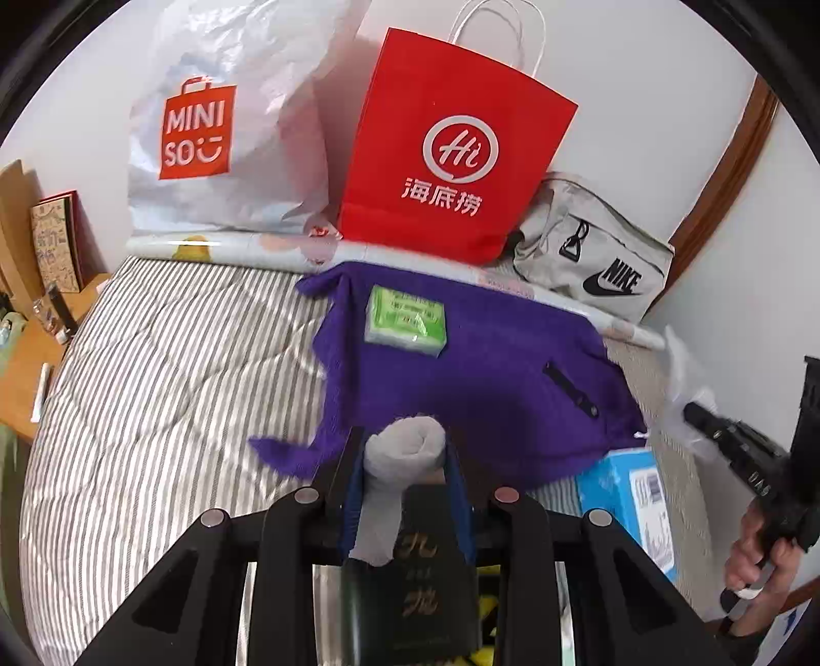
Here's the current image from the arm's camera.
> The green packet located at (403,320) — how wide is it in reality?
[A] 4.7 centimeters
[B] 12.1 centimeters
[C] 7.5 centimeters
[C]
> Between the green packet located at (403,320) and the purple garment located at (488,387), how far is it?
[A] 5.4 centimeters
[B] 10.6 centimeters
[B]
